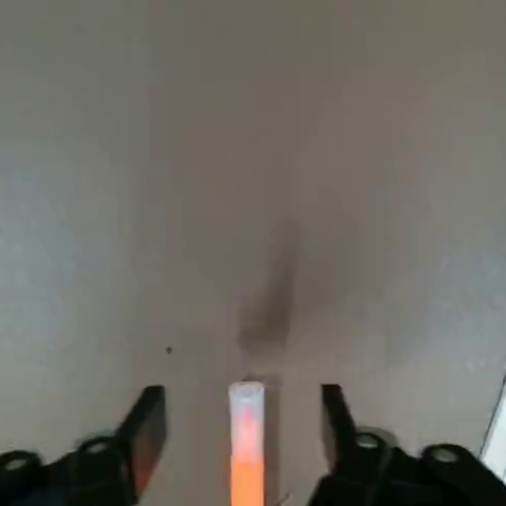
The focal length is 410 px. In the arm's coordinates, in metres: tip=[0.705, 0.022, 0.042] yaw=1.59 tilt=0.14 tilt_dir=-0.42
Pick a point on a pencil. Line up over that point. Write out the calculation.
Pencil: pixel (242, 447)
Spot straight below the gripper: (253, 359)
Error right in the image ≈ -0.005 m
Error up in the image ≈ -0.039 m
Image right, in the arm's axes = (cos(yaw), sin(yaw)) = (cos(1.59), sin(1.59)) = (-0.019, 1.000)
Image up, in the arm's axes = (-sin(yaw), cos(yaw)) = (-1.000, -0.019)
Move = error right * image right + error up * image up = -0.005 * (-0.019, 1.000) + (-0.039) * (-1.000, -0.019) = (0.039, -0.004) m
Goal = tip + move = (0.705, 0.022) + (0.039, -0.004) = (0.744, 0.018) m
Length of the move = sqrt(0.039^2 + (-0.004)^2) = 0.039 m
Already lined up (within 0.02 m)? 0.039 >= 0.02, so no
